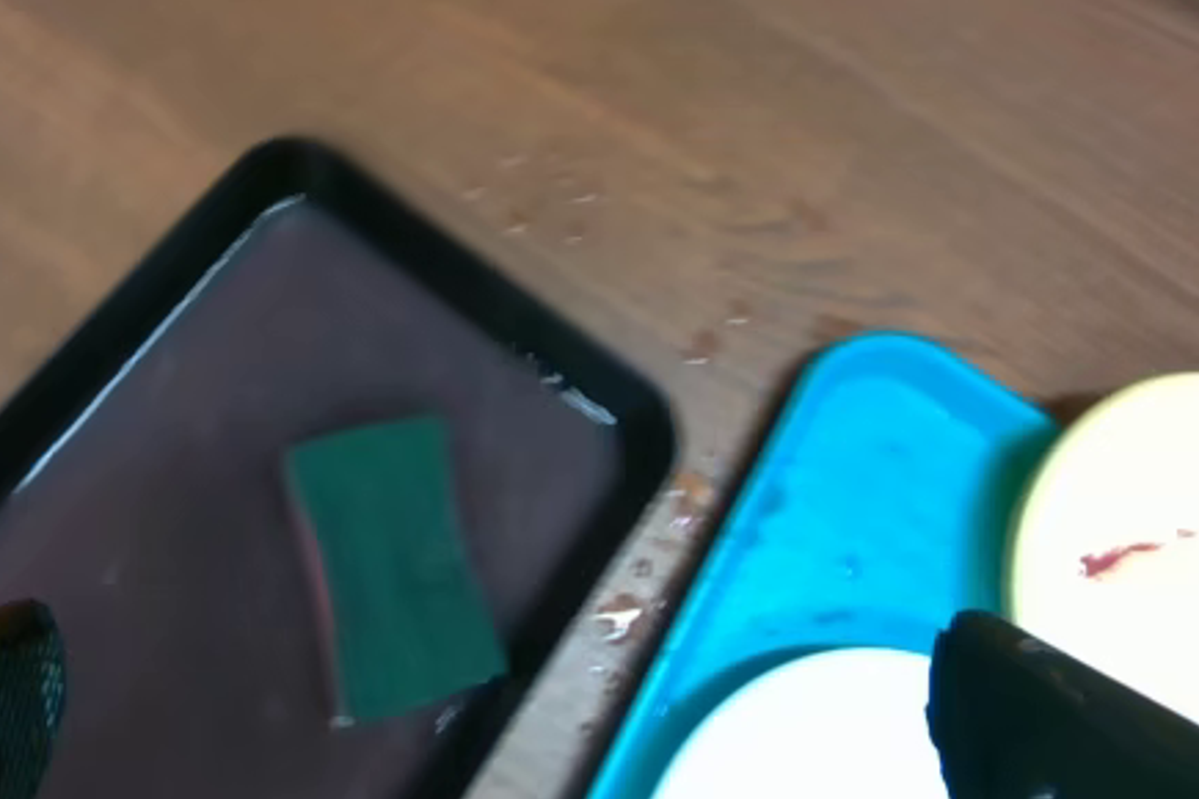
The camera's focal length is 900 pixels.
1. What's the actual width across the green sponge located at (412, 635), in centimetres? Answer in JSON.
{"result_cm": 4.8}
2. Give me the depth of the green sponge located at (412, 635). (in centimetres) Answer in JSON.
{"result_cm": 28.7}
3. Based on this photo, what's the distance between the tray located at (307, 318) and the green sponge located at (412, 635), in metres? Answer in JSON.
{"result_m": 0.124}
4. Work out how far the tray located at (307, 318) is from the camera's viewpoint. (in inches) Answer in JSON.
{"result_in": 13.4}
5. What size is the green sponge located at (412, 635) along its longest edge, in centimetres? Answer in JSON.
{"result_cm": 9.0}
